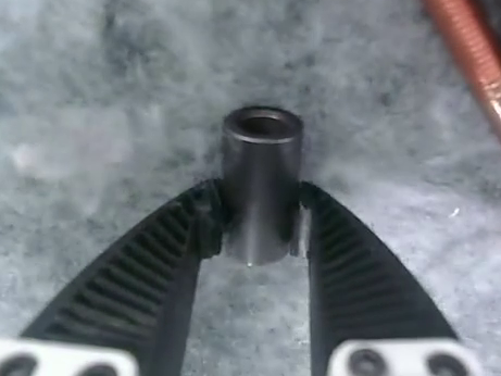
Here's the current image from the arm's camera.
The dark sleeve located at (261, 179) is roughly 1.9 cm across.
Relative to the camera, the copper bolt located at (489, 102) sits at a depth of 11.0 cm.
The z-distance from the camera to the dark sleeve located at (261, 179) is 11.2 cm.
